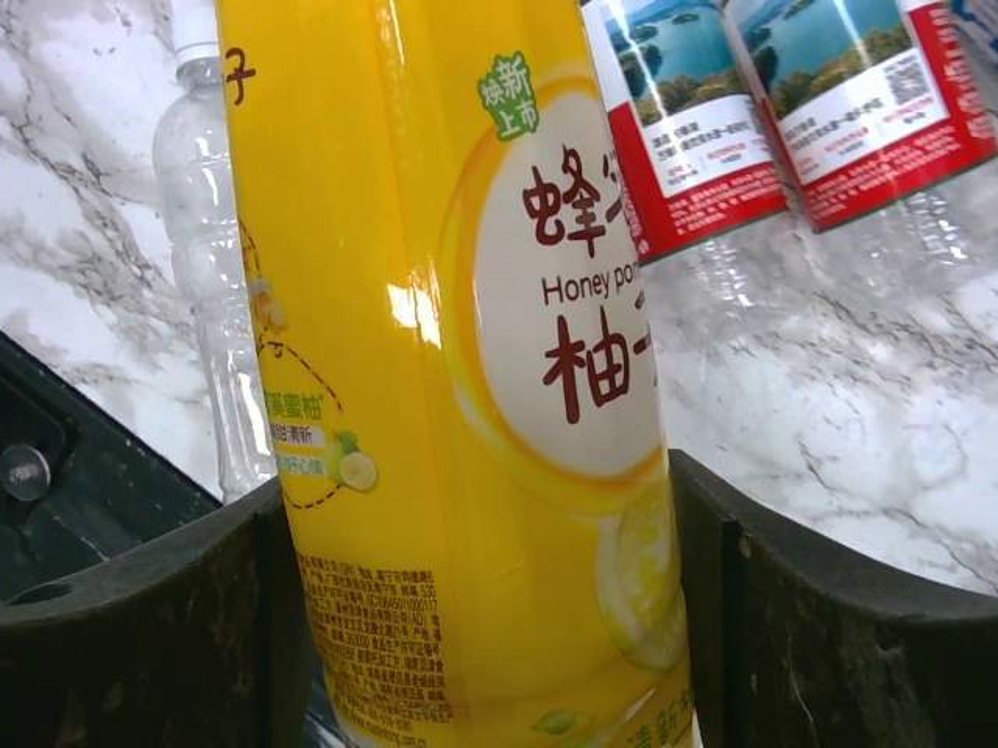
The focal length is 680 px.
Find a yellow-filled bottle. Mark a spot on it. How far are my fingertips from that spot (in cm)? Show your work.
Where the fingertips would meet: pixel (498, 462), depth ≈ 14.9 cm
Yellow-filled bottle: pixel (443, 265), depth ≈ 8.3 cm
Ahead = object depth − fingertip depth = 8.3 − 14.9 = -6.6 cm
Right of the fingertips ≈ -0.4 cm
Down from the fingertips ≈ -3.2 cm
Straight-line distance = √(ahead² + right² + down²) = √((-6.6)² + (-0.4)² + (-3.2)²) = 7.3 cm
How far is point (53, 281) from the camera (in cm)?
33.9
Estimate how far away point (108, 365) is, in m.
0.341
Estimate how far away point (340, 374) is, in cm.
8.6
